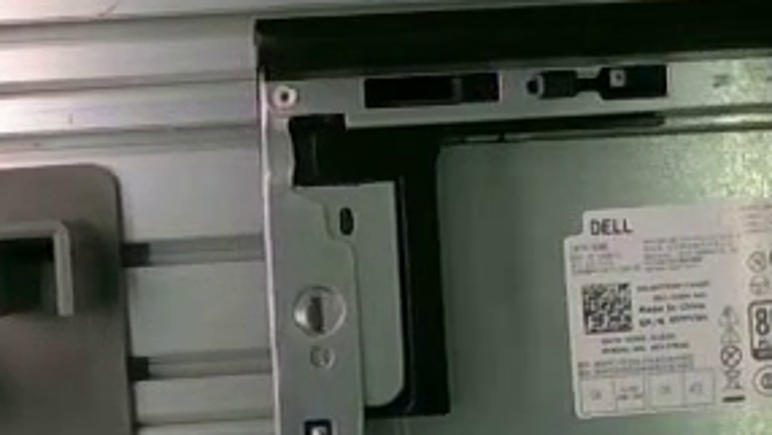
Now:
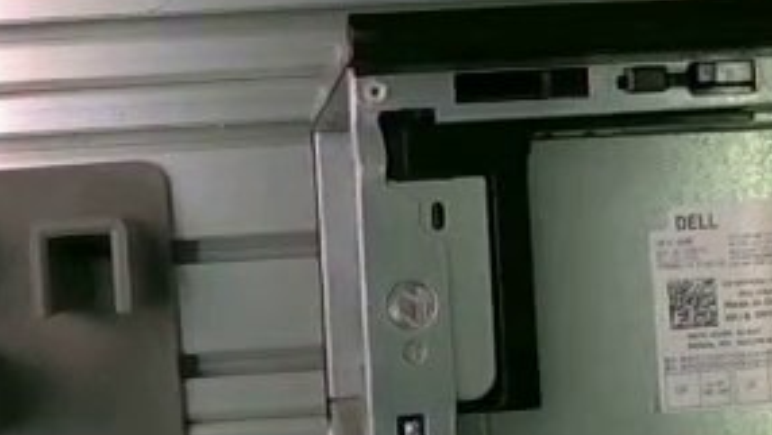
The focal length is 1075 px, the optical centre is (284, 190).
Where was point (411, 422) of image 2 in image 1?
[318, 428]
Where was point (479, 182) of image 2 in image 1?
[387, 187]
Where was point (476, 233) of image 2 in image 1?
[384, 238]
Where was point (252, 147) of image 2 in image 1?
[201, 150]
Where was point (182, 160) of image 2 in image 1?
[133, 163]
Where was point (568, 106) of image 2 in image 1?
[478, 111]
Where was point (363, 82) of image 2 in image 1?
[272, 87]
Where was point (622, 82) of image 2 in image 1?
[532, 87]
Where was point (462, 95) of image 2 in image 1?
[372, 100]
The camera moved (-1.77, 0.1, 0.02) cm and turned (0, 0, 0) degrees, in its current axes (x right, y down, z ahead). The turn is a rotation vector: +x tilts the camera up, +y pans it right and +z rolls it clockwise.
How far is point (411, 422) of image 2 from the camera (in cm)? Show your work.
In image 1: (318, 428)
Lens distortion: small
Without the rotation = (318, 428) rotated by (0, 0, 0) degrees = (318, 428)
Shift in x = 318 − 411 = -93 px
Pixels from centre = 318 − 284 = 34 px
Depth = (focal length × move right − pixels from centre × move ahead) / shift = (1075 × (-1.77) − 34 × 0.02) / (-93) = (-1902.75 − 0.68) / (-93) = -1903.43 / (-93) = 20.5 cm
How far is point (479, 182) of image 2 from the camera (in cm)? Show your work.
In image 1: (387, 187)
Lens distortion: small
Without the rotation = (387, 187) rotated by (0, 0, 0) degrees = (387, 187)
Shift in x = 387 − 479 = -92 px
Pixels from centre = 387 − 284 = 103 px
Depth = (focal length × move right − pixels from centre × move ahead) / shift = (1075 × (-1.77) − 103 × 0.02) / (-92) = (-1902.75 − 2.06) / (-92) = -1904.81 / (-92) = 20.7 cm
